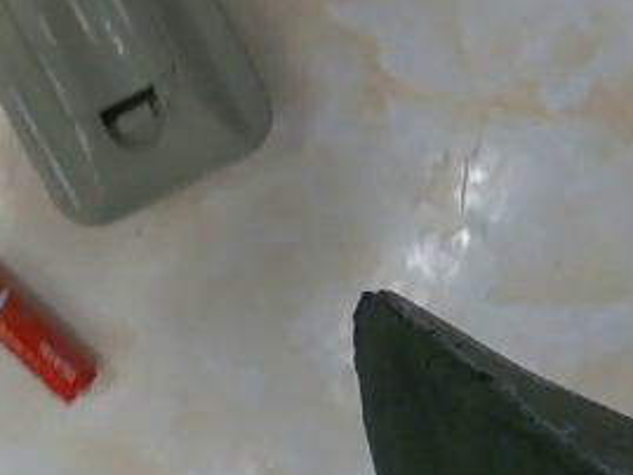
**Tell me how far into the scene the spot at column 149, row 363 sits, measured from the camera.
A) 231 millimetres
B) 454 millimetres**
A) 231 millimetres

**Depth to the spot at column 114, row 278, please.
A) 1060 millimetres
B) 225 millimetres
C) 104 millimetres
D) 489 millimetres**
B) 225 millimetres

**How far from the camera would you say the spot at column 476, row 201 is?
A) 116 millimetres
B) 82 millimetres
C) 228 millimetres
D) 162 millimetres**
C) 228 millimetres

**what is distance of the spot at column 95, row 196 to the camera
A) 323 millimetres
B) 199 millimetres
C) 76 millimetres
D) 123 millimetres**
B) 199 millimetres

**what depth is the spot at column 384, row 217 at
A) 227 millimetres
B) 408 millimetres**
A) 227 millimetres

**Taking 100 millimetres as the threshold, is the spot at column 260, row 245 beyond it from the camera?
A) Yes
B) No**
A) Yes

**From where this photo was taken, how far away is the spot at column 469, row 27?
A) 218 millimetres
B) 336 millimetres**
A) 218 millimetres

